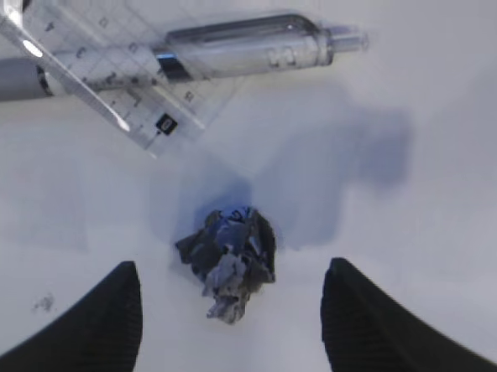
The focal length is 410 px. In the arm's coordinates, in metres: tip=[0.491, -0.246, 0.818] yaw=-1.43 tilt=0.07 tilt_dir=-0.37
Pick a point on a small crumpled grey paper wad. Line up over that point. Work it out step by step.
Small crumpled grey paper wad: pixel (230, 261)
Where the gripper would land: (229, 271)
Gap right in the picture ≈ 0.000 m
Gap up in the picture ≈ 0.003 m
Picture right, in the arm's axes = (cos(yaw), sin(yaw)) = (cos(-1.43), sin(-1.43)) = (0.140, -0.990)
Picture up, in the arm's axes = (-sin(yaw), cos(yaw)) = (0.990, 0.140)
Move = gap right · picture right + gap up · picture up = 0.000 · (0.140, -0.990) + 0.003 · (0.990, 0.140) = (0.003, 0.000) m
Target = tip + move = (0.491, -0.246) + (0.003, 0.000) = (0.494, -0.246) m
Length of the move = √(0.003² + 0.000²) = 0.003 m
Lined up already (within 0.02 m)? 0.003 < 0.02, so yes
